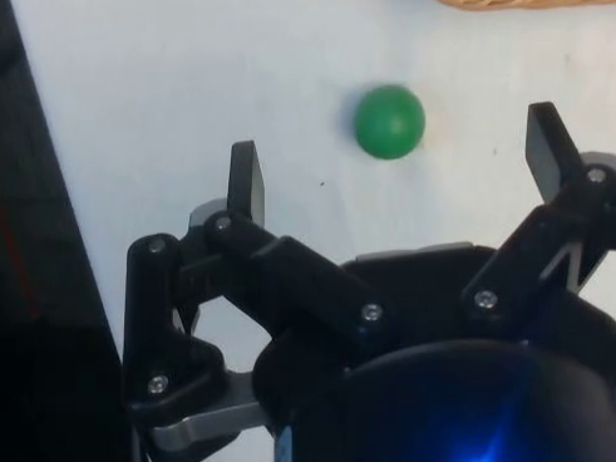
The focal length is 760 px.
distance from camera to the ball @ (388, 122)	17in
depth separation pixel (491, 165) to pixel (65, 325)	46in
pixel (479, 136) distance from viewpoint	19in
camera proximity pixel (247, 323) vs pixel (468, 52)	Pixel (468, 52)
